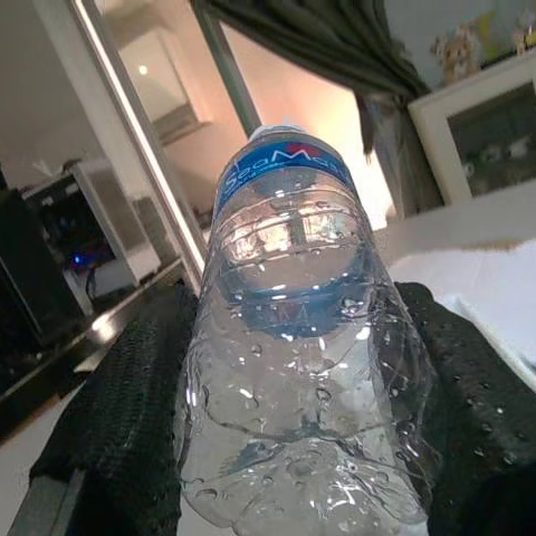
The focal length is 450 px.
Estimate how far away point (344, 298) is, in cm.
8.1
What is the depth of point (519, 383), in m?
0.062
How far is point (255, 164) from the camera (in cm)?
11.7
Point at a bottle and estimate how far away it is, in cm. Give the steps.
Location: (260, 466)
Endpoints: (194, 331), (415, 331)
Span in pixels = 415 - 194 = 221 px
Real span ≈ 3.8 cm
Depth = focal length · real span / span in pixels = 450 · 3.8 / 221 = 7.7 cm
